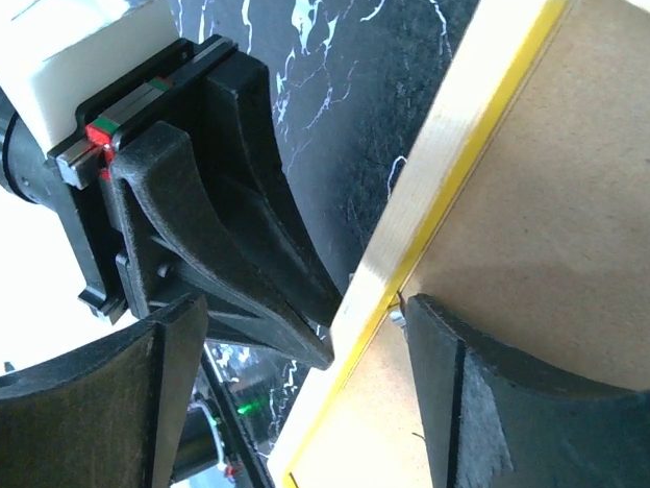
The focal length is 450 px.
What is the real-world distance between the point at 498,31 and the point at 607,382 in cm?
8.4

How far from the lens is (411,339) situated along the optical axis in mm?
135

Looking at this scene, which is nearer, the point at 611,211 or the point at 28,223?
the point at 611,211

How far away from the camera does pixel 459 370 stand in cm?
8.9

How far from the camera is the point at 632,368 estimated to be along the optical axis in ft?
0.324

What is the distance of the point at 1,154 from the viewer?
0.155 m

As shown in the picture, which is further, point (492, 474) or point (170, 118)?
point (170, 118)

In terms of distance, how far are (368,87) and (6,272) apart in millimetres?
596

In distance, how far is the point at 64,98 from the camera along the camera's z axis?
11.7 centimetres

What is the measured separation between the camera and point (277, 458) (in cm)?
29.1

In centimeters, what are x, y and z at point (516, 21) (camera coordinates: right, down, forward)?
(4.0, -4.7, 9.4)

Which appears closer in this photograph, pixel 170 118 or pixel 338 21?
pixel 170 118

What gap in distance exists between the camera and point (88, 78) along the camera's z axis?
12.1 centimetres

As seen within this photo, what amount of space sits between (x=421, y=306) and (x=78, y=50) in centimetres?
11.2

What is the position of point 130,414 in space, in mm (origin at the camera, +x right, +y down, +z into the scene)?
(-38, 33, 87)

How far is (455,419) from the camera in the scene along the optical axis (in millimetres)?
92

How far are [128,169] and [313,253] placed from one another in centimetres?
8.7

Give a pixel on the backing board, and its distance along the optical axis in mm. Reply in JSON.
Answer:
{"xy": [615, 202], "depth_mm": 94}
